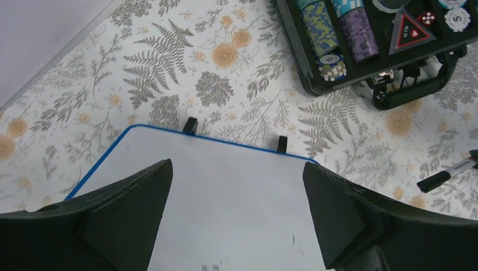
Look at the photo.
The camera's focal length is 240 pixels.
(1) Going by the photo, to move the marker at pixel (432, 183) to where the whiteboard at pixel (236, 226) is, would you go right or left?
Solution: Left
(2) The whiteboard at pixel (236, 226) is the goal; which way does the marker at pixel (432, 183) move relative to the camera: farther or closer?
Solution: Farther
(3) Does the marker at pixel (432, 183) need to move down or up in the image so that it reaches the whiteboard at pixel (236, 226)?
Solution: Down
